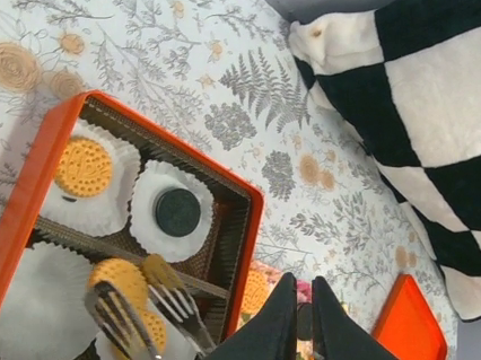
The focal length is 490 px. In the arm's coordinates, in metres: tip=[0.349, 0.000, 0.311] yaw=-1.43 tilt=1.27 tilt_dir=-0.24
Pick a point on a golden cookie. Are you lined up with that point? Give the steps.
Golden cookie: pixel (82, 175)
Where the gripper would land if lowered vertically: (2, 303)
Gap right in the image ≈ 0.057 m
Gap up in the image ≈ 0.106 m
Image right, in the arm's axes = (cos(yaw), sin(yaw)) = (cos(-1.43), sin(-1.43)) = (0.140, -0.990)
Image up, in the arm's axes = (-sin(yaw), cos(yaw)) = (0.990, 0.140)
Move = gap right × image right + gap up × image up = 0.057 × (0.140, -0.990) + 0.106 × (0.990, 0.140) = (0.113, -0.042) m
Target = tip + move = (0.349, 0.000) + (0.113, -0.042) = (0.462, -0.042) m
Distance to move = √(0.113² + (-0.042)²) = 0.121 m
Lined up (within 0.02 m)? 0.121 ≥ 0.02, so no
